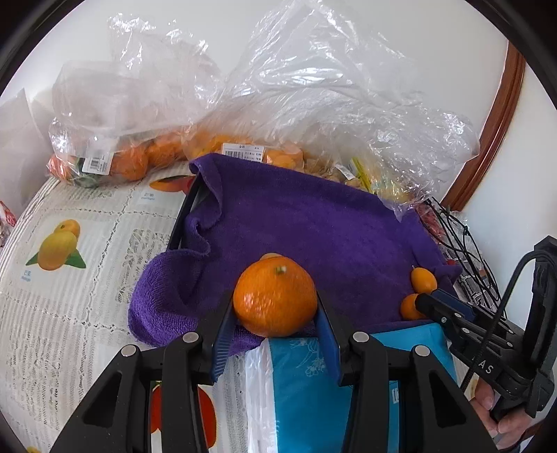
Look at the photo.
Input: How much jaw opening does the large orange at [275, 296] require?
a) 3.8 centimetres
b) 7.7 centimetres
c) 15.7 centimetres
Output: a)
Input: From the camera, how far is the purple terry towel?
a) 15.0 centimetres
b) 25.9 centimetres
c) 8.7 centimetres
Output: b)
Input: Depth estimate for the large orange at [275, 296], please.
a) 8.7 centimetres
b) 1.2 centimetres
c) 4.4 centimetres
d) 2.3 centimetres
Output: a)
